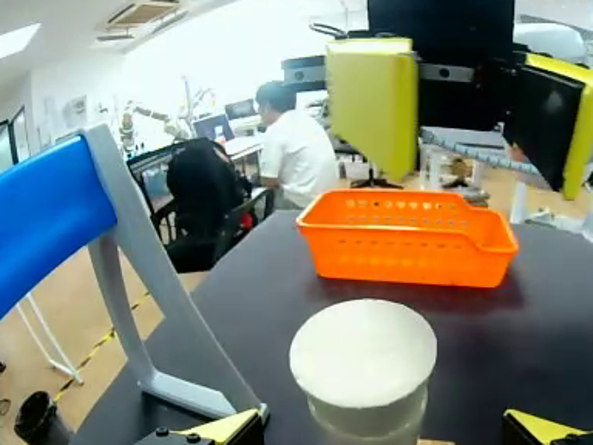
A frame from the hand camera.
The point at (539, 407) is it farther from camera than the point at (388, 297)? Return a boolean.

False

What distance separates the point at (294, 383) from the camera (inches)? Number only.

11.8

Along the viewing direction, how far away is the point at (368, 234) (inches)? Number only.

15.8

